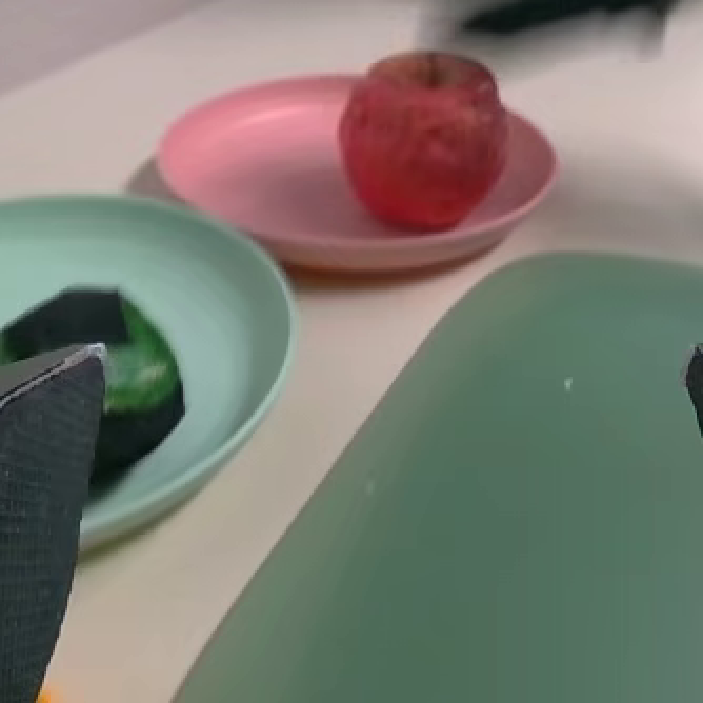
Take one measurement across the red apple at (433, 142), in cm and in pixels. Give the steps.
Physical size ≈ 7.3 cm
Edges: (337, 142), (506, 142)
Size in pixels = 506 − 337 = 169 px
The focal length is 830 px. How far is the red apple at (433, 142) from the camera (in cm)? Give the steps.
Distance = focal length × physical size / size in pixels = 830 × 7.3 / 169 = 35.9 cm
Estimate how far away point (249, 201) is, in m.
0.394
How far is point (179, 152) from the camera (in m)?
0.414
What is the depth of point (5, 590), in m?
0.072
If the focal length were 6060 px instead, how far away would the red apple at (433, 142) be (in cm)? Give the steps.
Distance = focal length × physical size / size in pixels = 6060 × 7.3 / 169 = 261.8 cm
